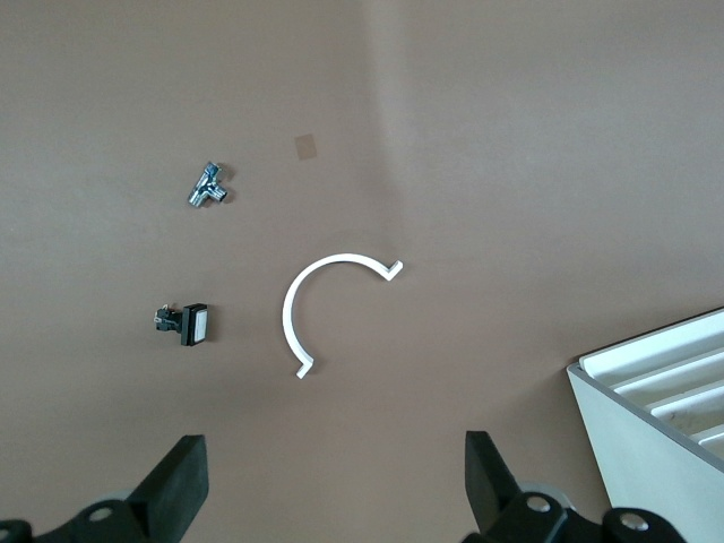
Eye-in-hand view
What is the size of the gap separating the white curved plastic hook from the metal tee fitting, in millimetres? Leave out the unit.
139
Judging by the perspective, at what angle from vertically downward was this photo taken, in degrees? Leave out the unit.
5
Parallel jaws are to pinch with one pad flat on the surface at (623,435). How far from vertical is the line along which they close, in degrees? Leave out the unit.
90
